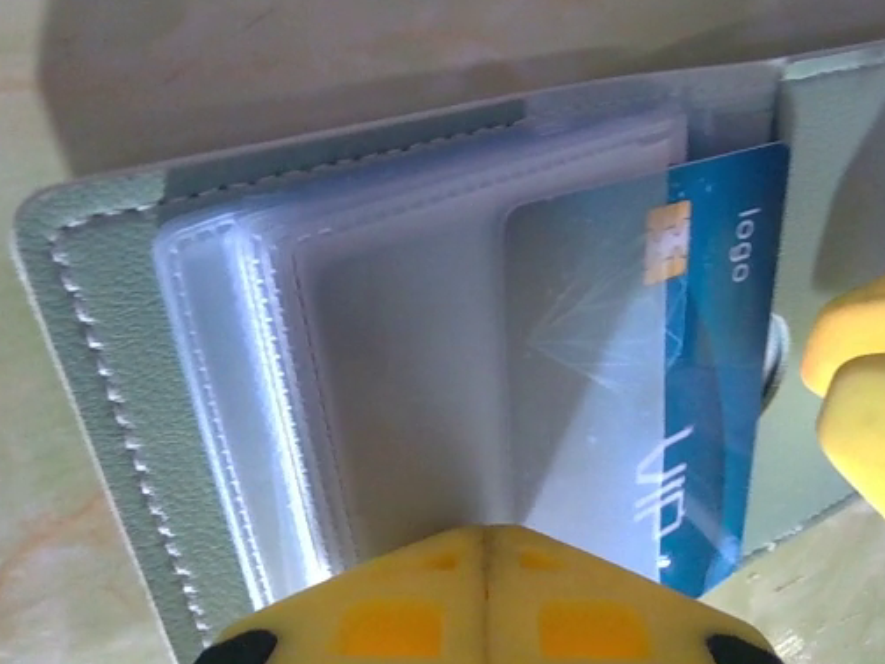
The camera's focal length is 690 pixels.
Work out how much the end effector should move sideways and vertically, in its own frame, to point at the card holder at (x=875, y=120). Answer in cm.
6 cm to the right, 4 cm up
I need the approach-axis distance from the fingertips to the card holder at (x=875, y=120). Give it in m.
0.05 m
